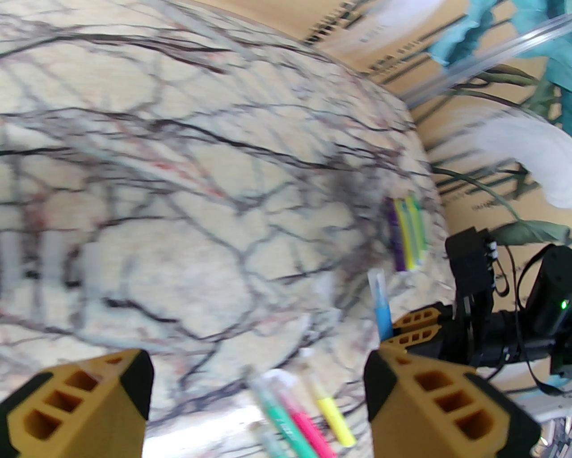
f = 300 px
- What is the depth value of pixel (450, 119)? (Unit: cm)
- It's 64.1 cm away.
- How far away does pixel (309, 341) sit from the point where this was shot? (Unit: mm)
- About 271 mm from the camera.
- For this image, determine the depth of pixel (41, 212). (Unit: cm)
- That's 16.0 cm.
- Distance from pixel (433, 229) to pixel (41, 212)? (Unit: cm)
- They're about 66.0 cm apart.
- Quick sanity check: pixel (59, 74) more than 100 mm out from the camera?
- Yes
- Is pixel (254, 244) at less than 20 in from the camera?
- Yes
